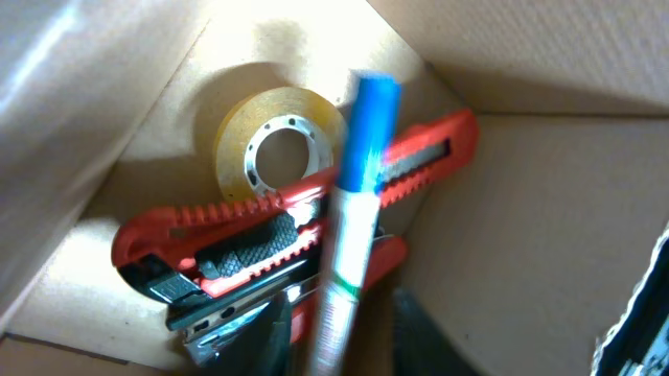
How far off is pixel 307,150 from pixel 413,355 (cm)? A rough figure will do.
9 cm
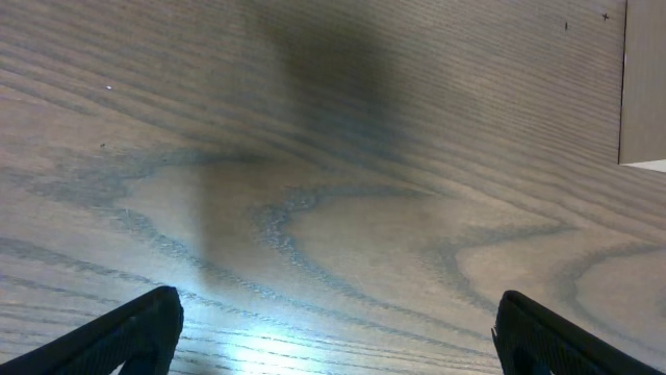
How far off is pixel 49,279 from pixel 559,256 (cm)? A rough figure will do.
30 cm
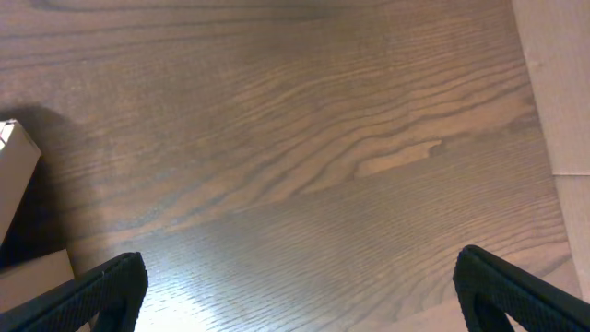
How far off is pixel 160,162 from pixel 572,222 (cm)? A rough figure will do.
53 cm
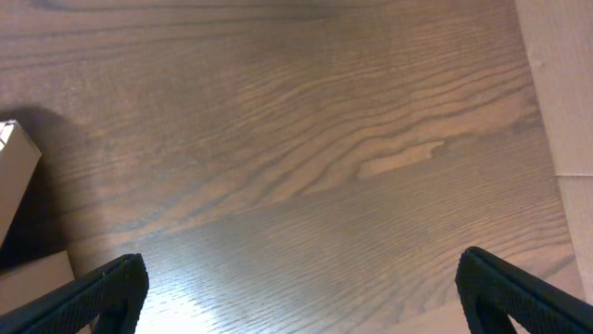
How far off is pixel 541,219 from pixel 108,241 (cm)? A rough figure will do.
53 cm
